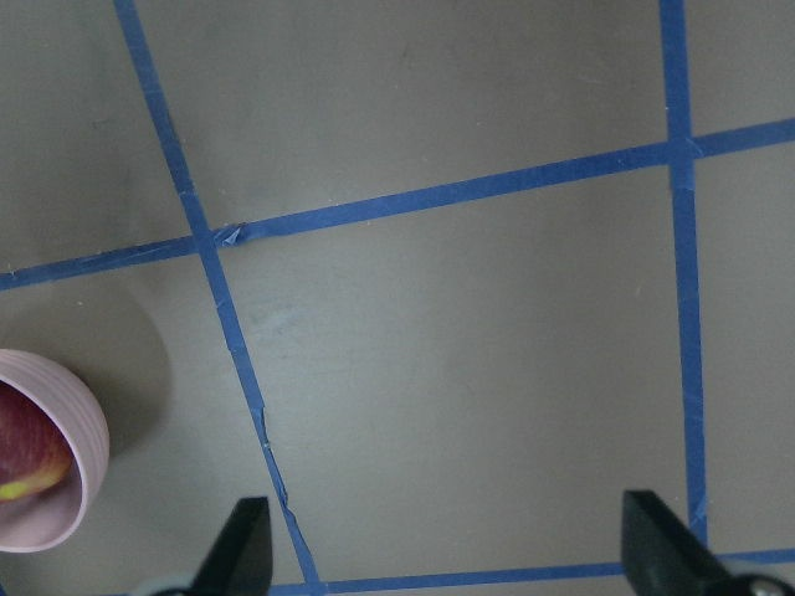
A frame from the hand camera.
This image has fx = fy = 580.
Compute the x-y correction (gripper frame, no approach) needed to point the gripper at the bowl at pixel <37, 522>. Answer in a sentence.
To center the bowl at pixel <37, 522> on the tool axis, the gripper moves 22.2cm left and 8.8cm down.
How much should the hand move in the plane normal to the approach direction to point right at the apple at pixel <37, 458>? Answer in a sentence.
To line the gripper up with the apple at pixel <37, 458> in its own frame, it should move 20.1cm left and 3.9cm down.
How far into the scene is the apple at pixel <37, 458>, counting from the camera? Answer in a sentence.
The apple at pixel <37, 458> sits 29.8cm from the camera.
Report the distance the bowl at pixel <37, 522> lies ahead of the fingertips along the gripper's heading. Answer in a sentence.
The along-axis distance from the fingertips to the bowl at pixel <37, 522> works out to 16.0cm.
